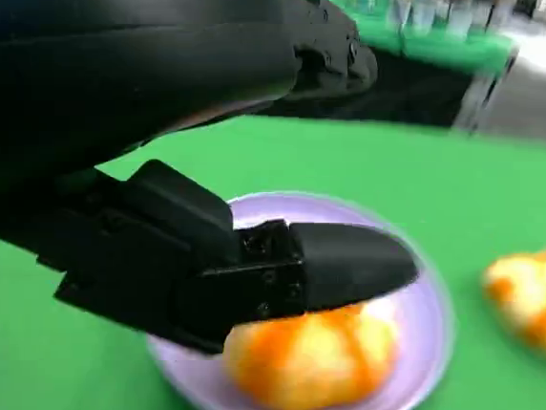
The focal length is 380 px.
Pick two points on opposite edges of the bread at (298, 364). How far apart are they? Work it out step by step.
Real size ≈ 9.9 cm
Edges: (230, 377), (398, 347)
Size in the image = √((398 − 230)² + (377 − 347)²) = 171 px
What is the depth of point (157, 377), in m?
0.209
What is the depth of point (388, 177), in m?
0.444
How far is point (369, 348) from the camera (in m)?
0.201
